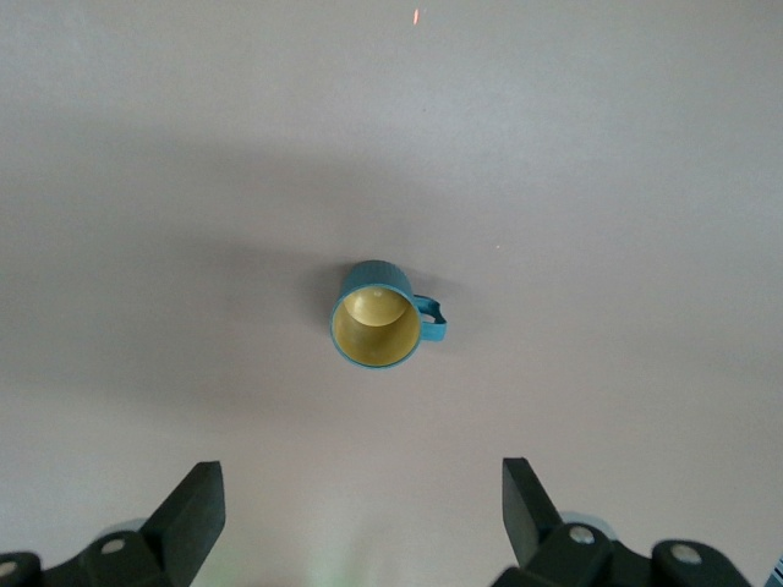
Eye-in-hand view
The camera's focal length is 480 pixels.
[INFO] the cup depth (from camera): 507 millimetres
